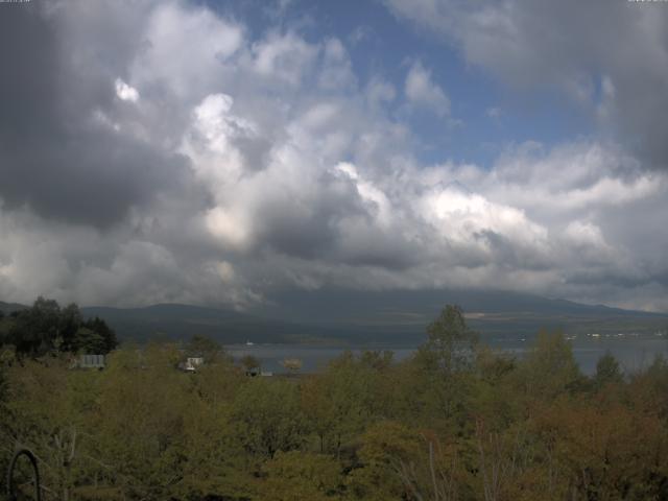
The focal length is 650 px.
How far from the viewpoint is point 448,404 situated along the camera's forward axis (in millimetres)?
50094

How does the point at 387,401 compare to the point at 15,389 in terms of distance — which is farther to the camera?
the point at 387,401

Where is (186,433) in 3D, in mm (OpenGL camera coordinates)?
(-8671, -10755, -38406)

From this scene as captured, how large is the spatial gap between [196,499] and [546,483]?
19.7 meters

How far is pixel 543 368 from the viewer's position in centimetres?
7175

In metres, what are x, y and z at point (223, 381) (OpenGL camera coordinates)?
(-10.83, -12.88, -64.31)

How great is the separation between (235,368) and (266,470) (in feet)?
157

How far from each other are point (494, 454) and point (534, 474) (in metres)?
3.10

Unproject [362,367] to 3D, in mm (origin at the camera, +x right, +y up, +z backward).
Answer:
(2763, -11303, -62969)

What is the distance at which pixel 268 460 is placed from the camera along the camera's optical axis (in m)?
35.4

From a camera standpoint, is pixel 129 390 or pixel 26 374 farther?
pixel 26 374

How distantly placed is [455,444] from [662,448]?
11.8 m

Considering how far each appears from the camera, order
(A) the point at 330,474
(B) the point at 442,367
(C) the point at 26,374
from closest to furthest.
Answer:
(A) the point at 330,474, (B) the point at 442,367, (C) the point at 26,374

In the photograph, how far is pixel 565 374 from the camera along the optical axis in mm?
69875

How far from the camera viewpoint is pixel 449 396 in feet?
164

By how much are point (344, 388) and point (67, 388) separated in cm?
2249

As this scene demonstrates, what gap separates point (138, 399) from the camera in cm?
4097

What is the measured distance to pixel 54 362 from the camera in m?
76.9

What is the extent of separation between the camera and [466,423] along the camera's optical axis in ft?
163

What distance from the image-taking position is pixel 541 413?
43.9 meters

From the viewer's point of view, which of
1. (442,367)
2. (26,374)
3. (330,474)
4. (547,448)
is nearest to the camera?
(330,474)

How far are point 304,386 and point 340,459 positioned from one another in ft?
27.5

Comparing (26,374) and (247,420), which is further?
(26,374)
